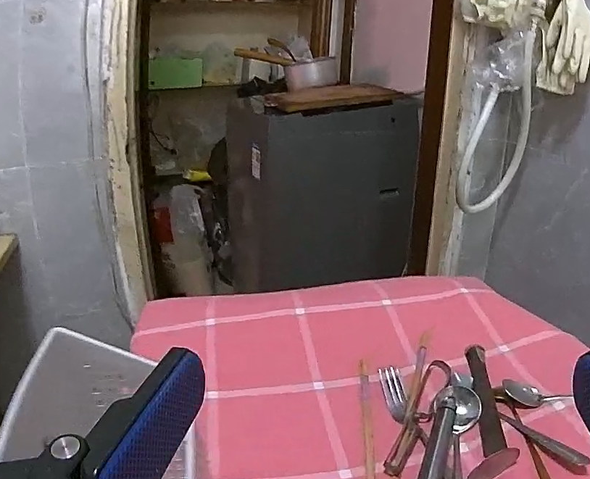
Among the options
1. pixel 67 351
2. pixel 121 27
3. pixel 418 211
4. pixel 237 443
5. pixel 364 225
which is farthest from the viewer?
pixel 364 225

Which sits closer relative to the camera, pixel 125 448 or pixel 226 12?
pixel 125 448

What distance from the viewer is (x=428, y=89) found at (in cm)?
99.0

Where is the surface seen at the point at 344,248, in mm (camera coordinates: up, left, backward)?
(-28, -156, -1400)

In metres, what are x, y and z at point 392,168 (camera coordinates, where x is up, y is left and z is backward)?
(0.220, -0.299, -1.346)

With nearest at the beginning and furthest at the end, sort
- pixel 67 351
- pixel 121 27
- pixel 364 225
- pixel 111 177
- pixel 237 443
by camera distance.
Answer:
pixel 67 351
pixel 237 443
pixel 121 27
pixel 111 177
pixel 364 225

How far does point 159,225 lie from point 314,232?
2.237 ft

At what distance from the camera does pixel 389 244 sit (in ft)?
4.757

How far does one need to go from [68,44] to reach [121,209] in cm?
31.5

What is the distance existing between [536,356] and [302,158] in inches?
36.40

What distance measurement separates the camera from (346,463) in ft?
1.086

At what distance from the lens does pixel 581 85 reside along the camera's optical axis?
0.698 m

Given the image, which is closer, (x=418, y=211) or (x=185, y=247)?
(x=418, y=211)

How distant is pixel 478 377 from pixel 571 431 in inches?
4.50

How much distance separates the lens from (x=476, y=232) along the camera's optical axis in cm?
102.4

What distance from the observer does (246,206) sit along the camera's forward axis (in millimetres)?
1486

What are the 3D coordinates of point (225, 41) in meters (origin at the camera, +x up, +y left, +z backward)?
(0.913, 0.362, -1.941)

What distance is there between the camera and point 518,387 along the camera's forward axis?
36.5cm

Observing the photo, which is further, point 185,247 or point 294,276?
point 185,247

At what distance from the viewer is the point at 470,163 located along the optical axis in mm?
852

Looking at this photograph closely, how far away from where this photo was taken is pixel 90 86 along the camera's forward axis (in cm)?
68.6

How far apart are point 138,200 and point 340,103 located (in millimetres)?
668

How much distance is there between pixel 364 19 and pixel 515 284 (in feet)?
4.190
